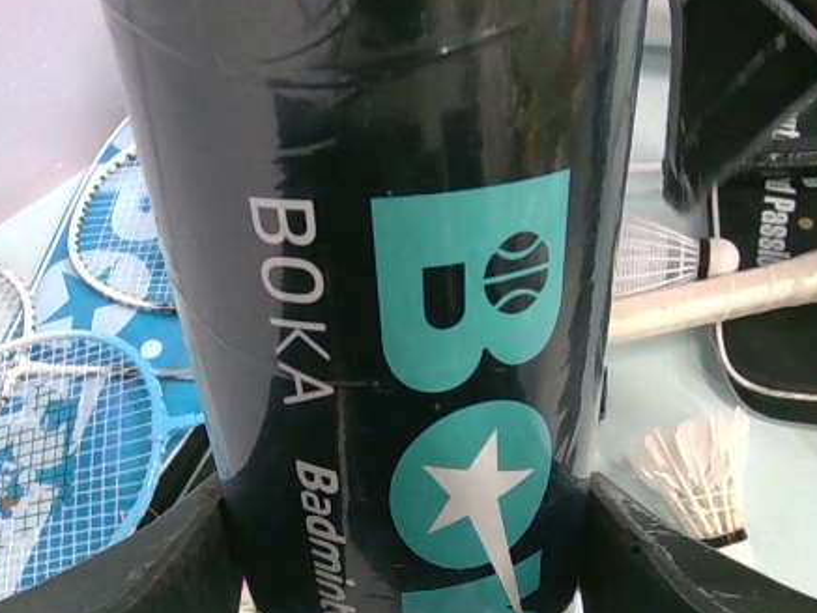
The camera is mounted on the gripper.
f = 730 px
Prompt: As the camera sees it, on which side, left or right, is the black BOKA shuttle tube near x=380, y=133 free to be touched without a sideways swipe also catching the white racket grip near x=804, y=279?
Response: left

Prompt: Cutting a strip off one side of this photo to lose the white racket grip near x=804, y=279 but keep the black BOKA shuttle tube near x=380, y=133, which side should I cut, left or right?
Response: right

Prompt: Suppose the lens is sharp at the distance of the black BOKA shuttle tube near x=380, y=133. Is the white racket grip near x=804, y=279 blurry from being in front of the focus or behind the focus?
Response: behind the focus

Prompt: If a sonar at the camera pinged, whose echo would come back first, the white racket grip near x=804, y=279 or the black BOKA shuttle tube near x=380, y=133?
Response: the black BOKA shuttle tube

